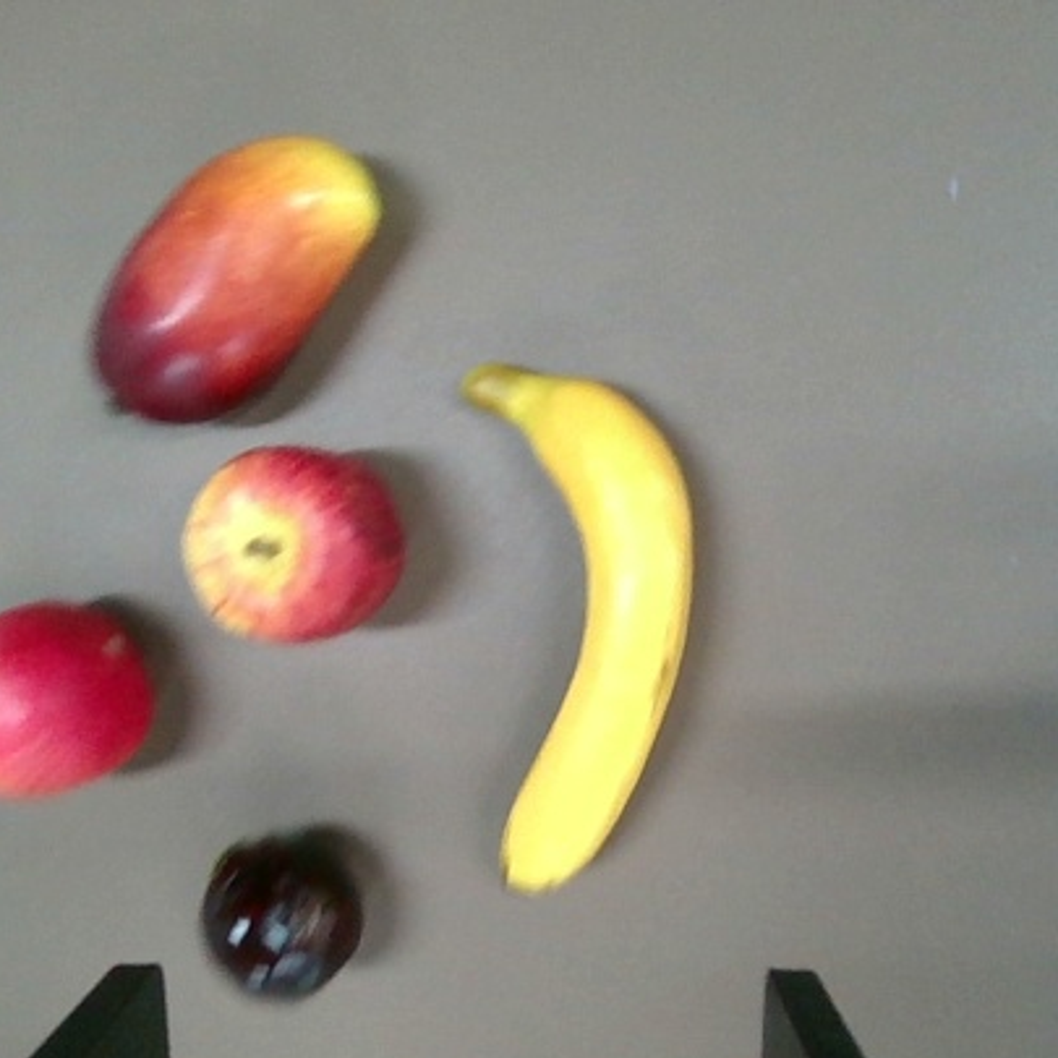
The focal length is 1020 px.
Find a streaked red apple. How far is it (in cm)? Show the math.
Position in the image: (291, 534)
Edge pixels: (184, 544), (403, 544)
Apparent span = 403 - 184 = 219 px
True span ≈ 7.3 cm
Depth = focal length · true span / apparent span = 1020 · 7.3 / 219 = 34.0 cm
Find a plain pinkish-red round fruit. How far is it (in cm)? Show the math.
Position in the image: (40, 698)
Edge pixels: (1, 615), (70, 788)
Apparent span = √((70 - 1)² + (788 - 615)²) = 186 px
True span ≈ 6.9 cm
Depth = focal length · true span / apparent span = 1020 · 6.9 / 186 = 37.8 cm
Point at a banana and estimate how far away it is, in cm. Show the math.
Position in the image: (615, 471)
Edge pixels: (571, 381), (608, 833)
Apparent span = √((608 - 571)² + (833 - 381)²) = 454 px
True span ≈ 15.7 cm
Depth = focal length · true span / apparent span = 1020 · 15.7 / 454 = 35.3 cm
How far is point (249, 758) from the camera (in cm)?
41.8
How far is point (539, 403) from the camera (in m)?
0.346
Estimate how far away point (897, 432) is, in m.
0.344
